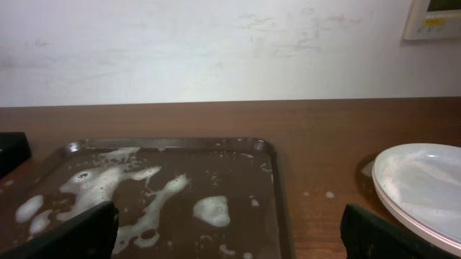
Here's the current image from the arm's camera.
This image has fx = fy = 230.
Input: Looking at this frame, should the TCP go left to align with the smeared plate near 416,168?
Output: No.
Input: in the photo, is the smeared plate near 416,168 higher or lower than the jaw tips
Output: Higher.
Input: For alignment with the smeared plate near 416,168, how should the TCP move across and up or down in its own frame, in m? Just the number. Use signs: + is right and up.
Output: (0.273, -0.122)
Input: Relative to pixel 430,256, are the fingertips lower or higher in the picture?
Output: Higher.
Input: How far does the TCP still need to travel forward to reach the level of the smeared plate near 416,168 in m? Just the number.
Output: 0.213
